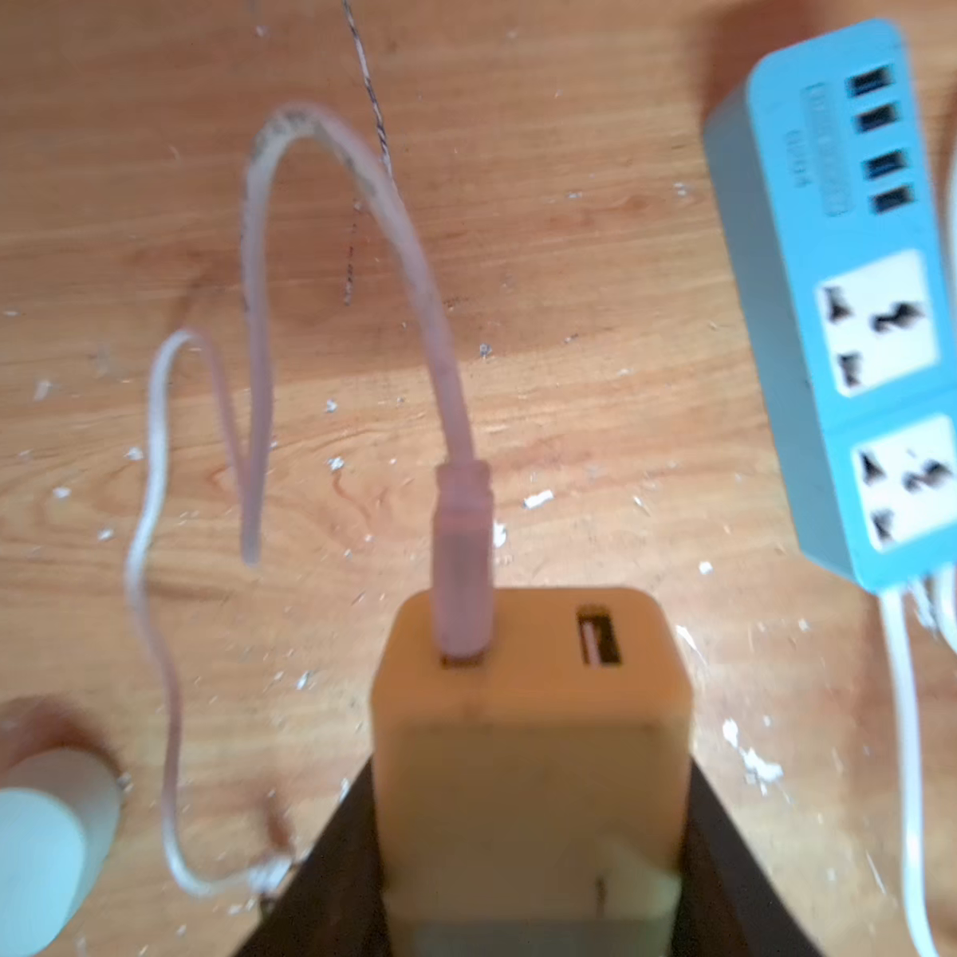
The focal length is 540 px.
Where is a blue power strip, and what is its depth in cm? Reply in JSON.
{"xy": [813, 137], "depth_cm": 15.4}
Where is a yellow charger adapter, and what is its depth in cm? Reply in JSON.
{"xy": [531, 762], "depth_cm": 6.5}
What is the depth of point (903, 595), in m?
0.211
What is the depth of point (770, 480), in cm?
20.0
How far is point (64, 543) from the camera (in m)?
0.180
